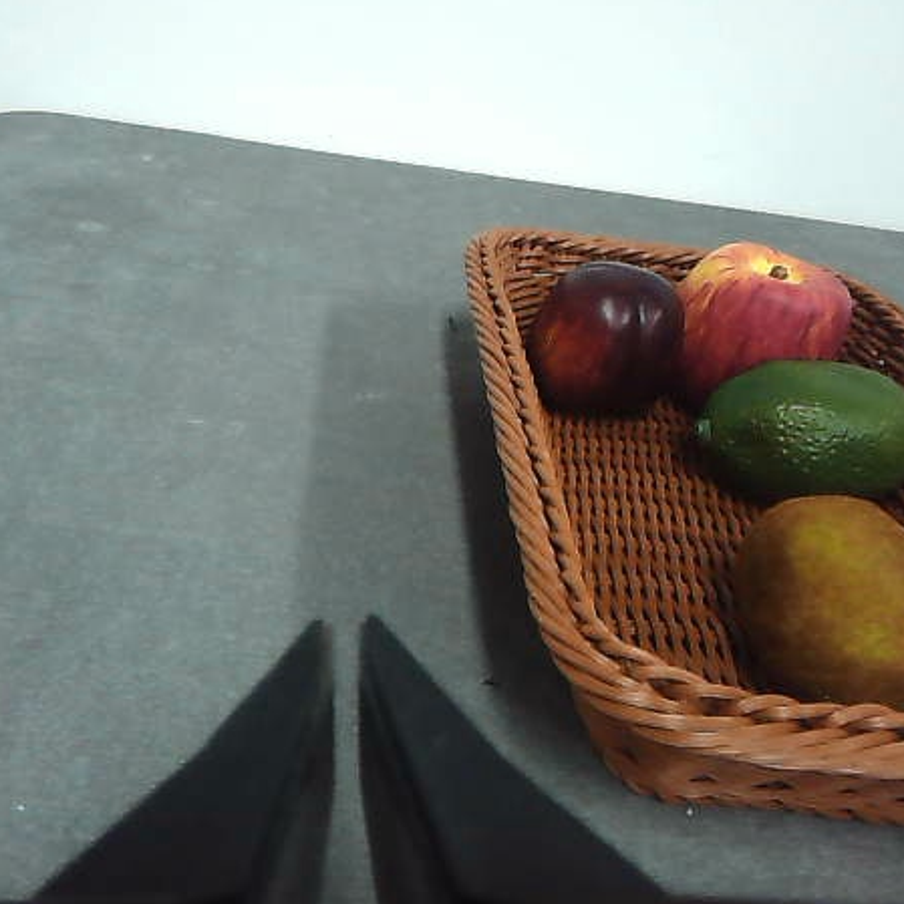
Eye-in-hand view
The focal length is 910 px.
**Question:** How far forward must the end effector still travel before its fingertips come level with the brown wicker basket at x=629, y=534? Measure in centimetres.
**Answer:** 19.2 cm more.

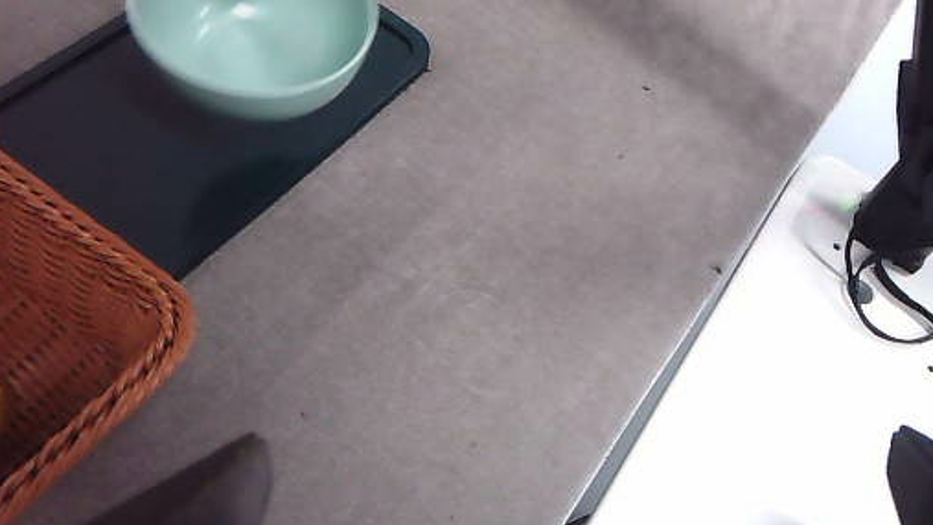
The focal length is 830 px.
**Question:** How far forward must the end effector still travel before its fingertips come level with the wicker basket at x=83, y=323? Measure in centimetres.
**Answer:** 27.9 cm more.

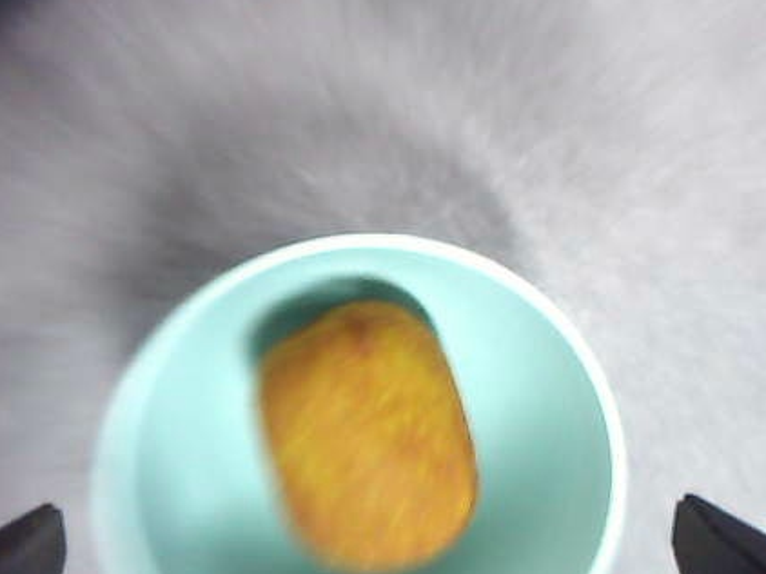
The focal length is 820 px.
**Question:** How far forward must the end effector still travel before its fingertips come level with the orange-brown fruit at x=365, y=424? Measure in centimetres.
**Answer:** 7.1 cm more.

